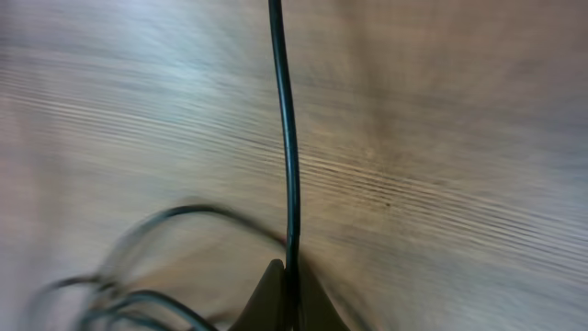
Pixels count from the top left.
Please tell me the depth of pixel (380, 157) as seen from the camera.
[A] 12.5 centimeters
[B] 23.6 centimeters
[C] 6.6 centimeters
[A]
closer one? pixel (86, 210) / pixel (433, 305)
[A] pixel (86, 210)
[B] pixel (433, 305)
[B]
What is the direct line distance between pixel (319, 59) and pixel (410, 181)?
[A] 12.1 centimeters
[B] 6.3 centimeters
[C] 3.3 centimeters
[B]
Pixel (525, 46) closer than pixel (256, 221)?
[A] No
[B] Yes
[B]
I want to know how far pixel (410, 181) is from the camera.
[A] 12.4 centimeters
[B] 24.2 centimeters
[A]
Report the depth value at pixel (319, 59).
[A] 2.8 centimeters
[B] 12.3 centimeters
[C] 5.9 centimeters
[D] 1.4 centimeters
[B]
Checking: how far is pixel (380, 157) from pixel (86, 210)?
[A] 16.1 centimeters
[B] 8.2 centimeters
[A]
